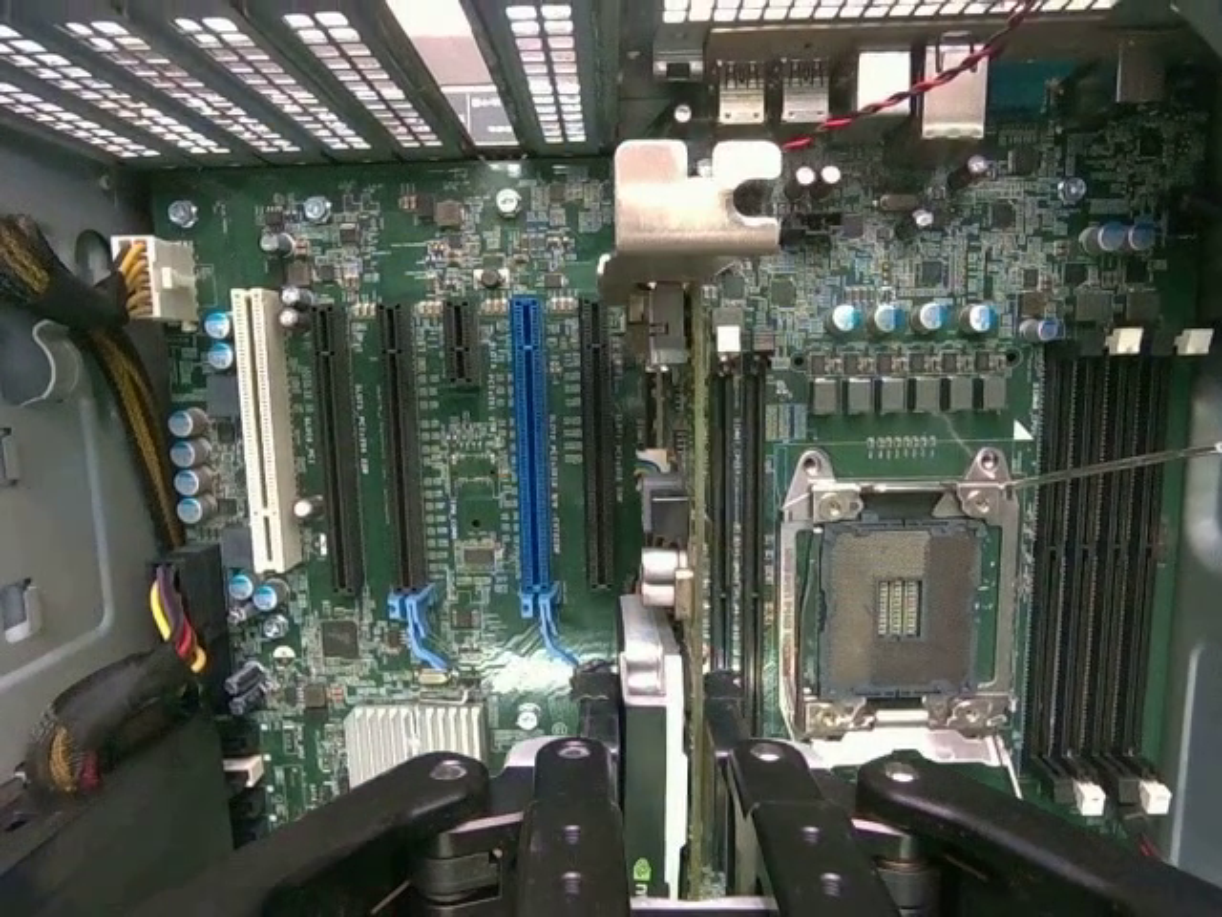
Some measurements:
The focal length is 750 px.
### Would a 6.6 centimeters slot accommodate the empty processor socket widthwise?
yes

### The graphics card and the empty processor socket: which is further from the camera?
the empty processor socket

